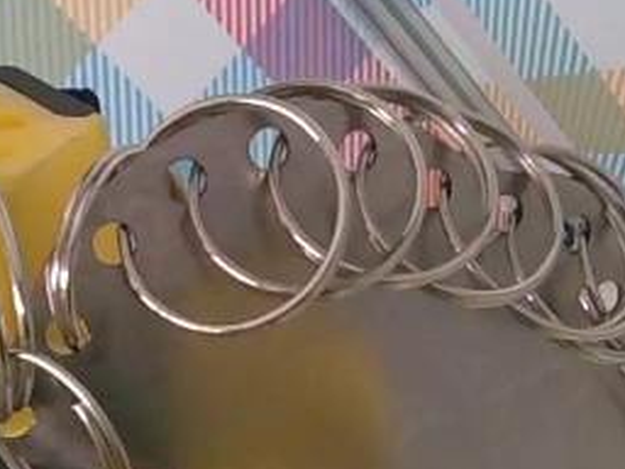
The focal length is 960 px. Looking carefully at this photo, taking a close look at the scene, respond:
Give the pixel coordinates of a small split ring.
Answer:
(54, 440)

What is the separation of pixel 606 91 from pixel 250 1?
0.294m

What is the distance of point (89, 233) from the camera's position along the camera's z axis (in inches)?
3.54

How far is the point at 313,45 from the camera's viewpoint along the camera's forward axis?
0.847m

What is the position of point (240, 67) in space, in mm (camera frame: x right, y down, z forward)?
(-61, -138, 818)

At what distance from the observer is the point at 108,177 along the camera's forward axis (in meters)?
0.091

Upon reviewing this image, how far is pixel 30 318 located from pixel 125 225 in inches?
0.51

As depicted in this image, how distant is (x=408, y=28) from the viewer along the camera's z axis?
0.859 m

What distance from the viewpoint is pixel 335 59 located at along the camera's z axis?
858 mm

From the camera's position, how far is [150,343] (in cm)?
9.1

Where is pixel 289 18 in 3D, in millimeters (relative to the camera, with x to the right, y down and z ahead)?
(-21, -181, 835)

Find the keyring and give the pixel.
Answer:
(538, 287)

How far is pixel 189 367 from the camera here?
92 millimetres

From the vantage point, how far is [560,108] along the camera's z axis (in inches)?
32.58
